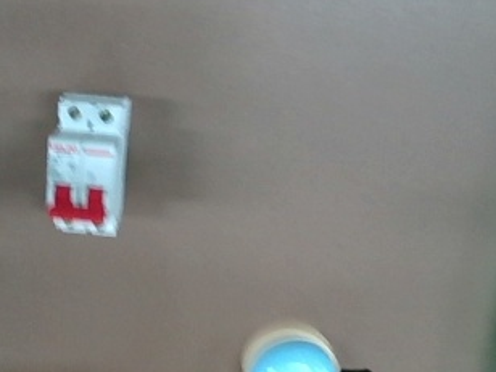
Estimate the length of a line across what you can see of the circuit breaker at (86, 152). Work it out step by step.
Actual span ≈ 7.7 cm
Opposite edges: (81, 232), (91, 96)
Span in pixels = √((91 - 81)² + (232 - 96)²) = 136 px
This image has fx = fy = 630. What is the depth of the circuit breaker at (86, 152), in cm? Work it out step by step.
Depth = focal length × actual span / span in pixels = 630 × 7.7 / 136 = 35.7 cm
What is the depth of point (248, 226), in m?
0.414
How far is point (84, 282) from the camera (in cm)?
42.5
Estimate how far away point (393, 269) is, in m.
0.421
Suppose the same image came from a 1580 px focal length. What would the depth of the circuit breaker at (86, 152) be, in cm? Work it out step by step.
Depth = focal length × actual span / span in pixels = 1580 × 7.7 / 136 = 89.5 cm
